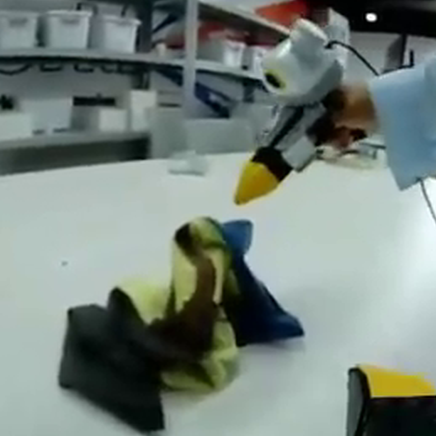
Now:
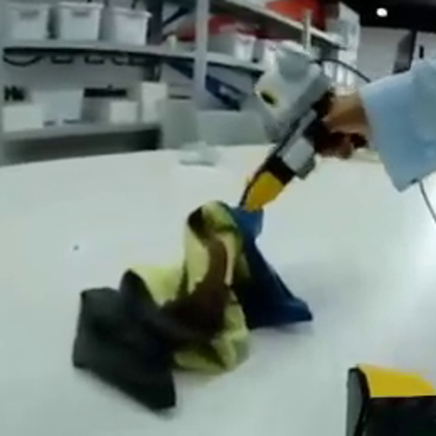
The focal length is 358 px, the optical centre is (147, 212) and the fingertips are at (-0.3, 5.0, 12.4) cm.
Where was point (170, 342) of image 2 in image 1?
[158, 362]
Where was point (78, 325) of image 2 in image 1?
[64, 345]
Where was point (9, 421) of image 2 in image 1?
out of view
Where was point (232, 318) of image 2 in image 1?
[221, 337]
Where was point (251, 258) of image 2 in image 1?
[240, 274]
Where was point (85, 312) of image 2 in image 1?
[71, 330]
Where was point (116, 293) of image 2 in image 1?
[104, 311]
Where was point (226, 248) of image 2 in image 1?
[214, 265]
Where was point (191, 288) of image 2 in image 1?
[178, 307]
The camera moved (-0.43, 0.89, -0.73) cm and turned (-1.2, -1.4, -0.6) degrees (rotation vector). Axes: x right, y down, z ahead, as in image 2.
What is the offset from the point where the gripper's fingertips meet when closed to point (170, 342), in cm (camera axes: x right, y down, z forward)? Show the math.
Match in image 1: (158, 362)
Lens distortion: too large to triangulate
Depth ≈ 30.5 cm
Right of the camera ≈ 2.1 cm
Down from the camera ≈ 11.6 cm
Offset = (right, down, depth) − fingertips = (2.1, 11.6, 30.5) − (-0.3, 5.0, 12.4) = (2.4, 6.6, 18.1) cm
If I closed now, would that point be between the fingertips? no
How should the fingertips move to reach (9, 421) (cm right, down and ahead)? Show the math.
Match in image 1: out of view, so can't triangulate
Depth ≈ 23.0 cm
Right of the camera ≈ -10.8 cm
Down from the camera ≈ 16.3 cm
Offset = (right, down, depth) − fingertips = (-10.8, 16.3, 23.0) − (-0.3, 5.0, 12.4) = (-10.5, 11.3, 10.6) cm
If I closed now, would that point be between the fingertips? no
